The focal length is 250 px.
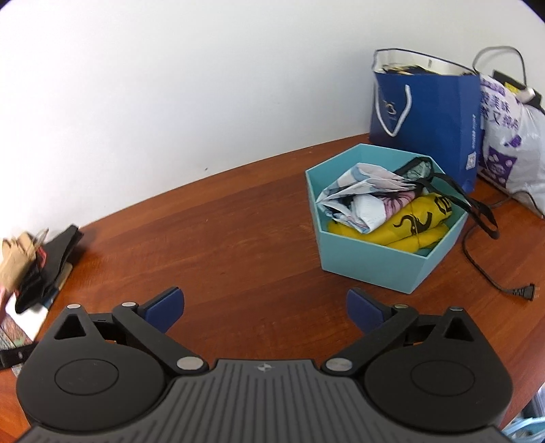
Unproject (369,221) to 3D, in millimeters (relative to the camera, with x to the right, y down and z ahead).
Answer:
(137, -8, 313)

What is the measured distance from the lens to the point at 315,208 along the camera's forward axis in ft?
1.15

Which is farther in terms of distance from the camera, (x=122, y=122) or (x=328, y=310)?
(x=122, y=122)

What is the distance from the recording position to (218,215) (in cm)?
49.7

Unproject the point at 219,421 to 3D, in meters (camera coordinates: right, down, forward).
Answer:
(-0.009, 0.038, 0.038)

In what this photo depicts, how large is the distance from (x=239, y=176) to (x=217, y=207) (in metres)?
0.11

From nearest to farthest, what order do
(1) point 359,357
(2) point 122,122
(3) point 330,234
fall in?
(1) point 359,357, (3) point 330,234, (2) point 122,122

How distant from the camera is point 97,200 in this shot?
1.842 ft

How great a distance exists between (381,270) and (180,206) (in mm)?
439

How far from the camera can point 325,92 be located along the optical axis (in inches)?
19.96

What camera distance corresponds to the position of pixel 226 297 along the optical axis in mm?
361

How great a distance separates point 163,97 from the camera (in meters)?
0.45

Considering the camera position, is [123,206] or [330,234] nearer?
[330,234]

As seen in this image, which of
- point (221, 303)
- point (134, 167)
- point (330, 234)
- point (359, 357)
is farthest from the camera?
point (134, 167)

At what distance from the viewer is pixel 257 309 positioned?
336 mm

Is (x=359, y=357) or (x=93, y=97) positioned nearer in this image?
(x=359, y=357)

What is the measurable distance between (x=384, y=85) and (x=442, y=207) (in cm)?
24.0

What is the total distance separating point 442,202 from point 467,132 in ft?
0.51

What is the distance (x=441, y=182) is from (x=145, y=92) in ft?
1.95

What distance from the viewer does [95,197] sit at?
1.817ft

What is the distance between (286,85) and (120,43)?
37.8 cm

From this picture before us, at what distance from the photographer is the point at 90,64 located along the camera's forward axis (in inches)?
13.93

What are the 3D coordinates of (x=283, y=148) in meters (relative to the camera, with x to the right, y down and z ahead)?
(0.043, -0.193, 0.593)
